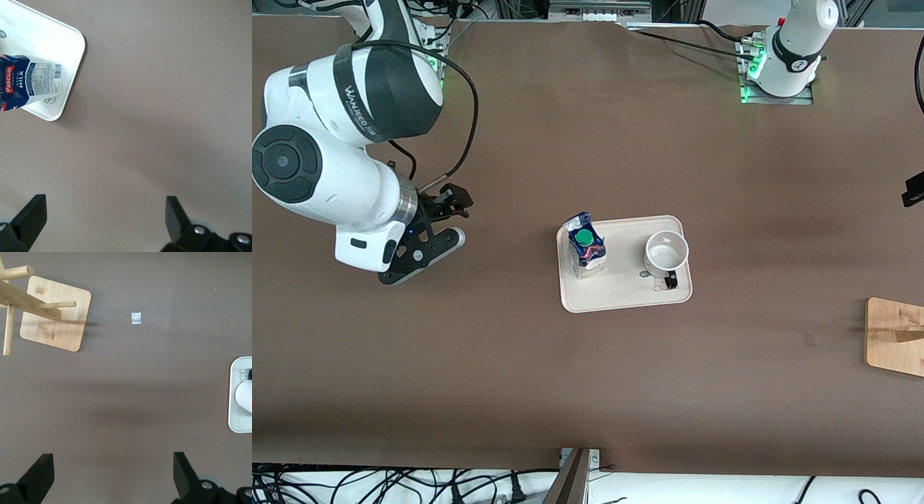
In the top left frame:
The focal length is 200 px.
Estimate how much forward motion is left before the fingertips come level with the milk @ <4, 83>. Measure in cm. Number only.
16.7
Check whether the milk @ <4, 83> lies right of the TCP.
nope
